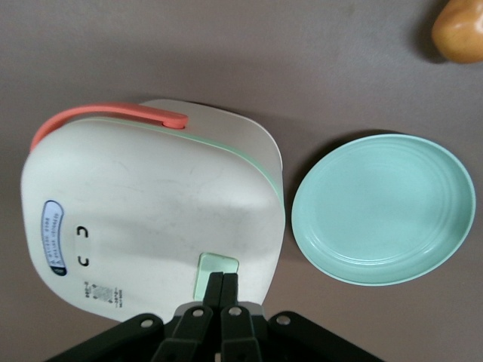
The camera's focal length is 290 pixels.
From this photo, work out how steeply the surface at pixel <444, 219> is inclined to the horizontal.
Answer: About 22 degrees.
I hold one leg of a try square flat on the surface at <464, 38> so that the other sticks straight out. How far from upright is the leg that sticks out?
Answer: About 34 degrees.
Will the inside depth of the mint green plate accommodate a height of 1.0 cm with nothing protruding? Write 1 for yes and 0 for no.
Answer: 1
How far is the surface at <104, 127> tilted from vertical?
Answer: About 24 degrees.
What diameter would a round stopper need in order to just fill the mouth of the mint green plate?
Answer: About 18.7 cm.
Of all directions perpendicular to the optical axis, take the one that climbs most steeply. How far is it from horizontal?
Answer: About 24 degrees.
